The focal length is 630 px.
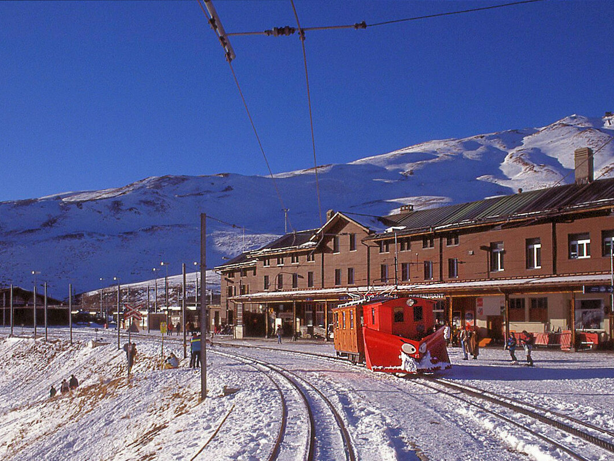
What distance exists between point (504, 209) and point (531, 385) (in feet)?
83.8

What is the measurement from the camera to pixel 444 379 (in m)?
21.0

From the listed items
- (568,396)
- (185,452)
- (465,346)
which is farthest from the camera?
(465,346)

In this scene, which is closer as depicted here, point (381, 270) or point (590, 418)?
point (590, 418)

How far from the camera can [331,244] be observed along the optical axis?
2219 inches

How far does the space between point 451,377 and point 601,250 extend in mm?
18236

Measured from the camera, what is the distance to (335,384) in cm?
2076

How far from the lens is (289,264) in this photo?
61.5 metres

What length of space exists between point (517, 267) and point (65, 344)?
39.3m

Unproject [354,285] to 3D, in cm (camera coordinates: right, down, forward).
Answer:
(401, 467, 5373)

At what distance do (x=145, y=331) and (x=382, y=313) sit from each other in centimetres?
6143

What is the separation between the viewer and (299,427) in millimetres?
13704

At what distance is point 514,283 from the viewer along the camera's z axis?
1414 inches

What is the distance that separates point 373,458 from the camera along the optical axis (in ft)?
35.0

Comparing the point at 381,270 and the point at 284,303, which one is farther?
the point at 284,303

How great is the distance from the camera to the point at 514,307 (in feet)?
132

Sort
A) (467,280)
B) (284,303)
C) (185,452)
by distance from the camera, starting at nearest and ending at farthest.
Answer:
(185,452)
(467,280)
(284,303)

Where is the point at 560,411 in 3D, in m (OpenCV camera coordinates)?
(5.81, 4.14, 14.47)

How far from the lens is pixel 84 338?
193ft

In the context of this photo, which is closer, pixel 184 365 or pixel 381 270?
pixel 184 365

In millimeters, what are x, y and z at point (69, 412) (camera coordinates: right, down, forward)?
(-11719, 8962, 31204)

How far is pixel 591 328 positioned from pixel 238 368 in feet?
66.9

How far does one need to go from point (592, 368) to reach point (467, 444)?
1500cm
